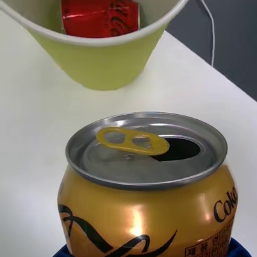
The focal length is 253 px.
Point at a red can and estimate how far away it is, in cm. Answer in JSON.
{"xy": [99, 16], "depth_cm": 37.0}
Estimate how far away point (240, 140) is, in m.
0.45
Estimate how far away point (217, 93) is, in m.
0.45
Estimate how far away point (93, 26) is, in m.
0.37
